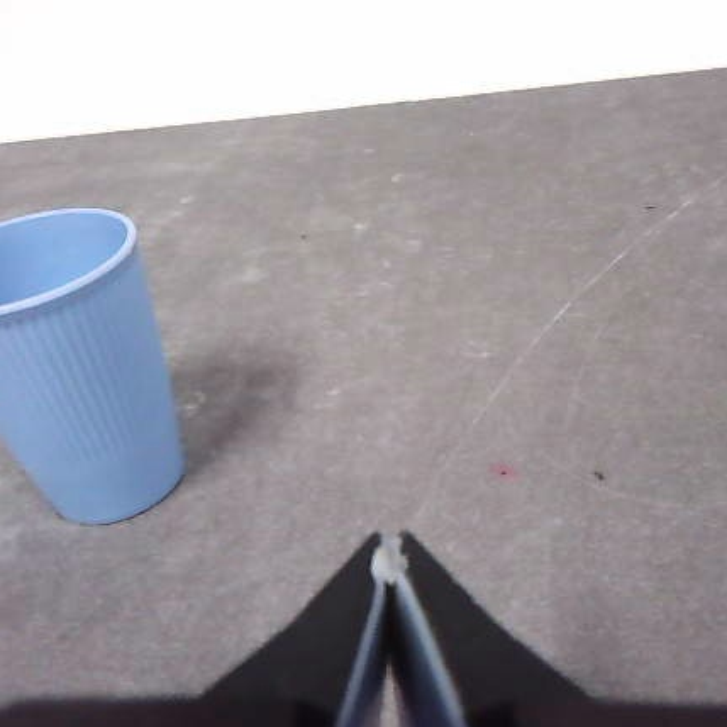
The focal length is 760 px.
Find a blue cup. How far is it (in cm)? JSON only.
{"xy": [33, 305], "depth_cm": 24.4}
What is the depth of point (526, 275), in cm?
42.9
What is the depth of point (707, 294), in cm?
38.6
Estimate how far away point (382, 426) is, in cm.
33.9
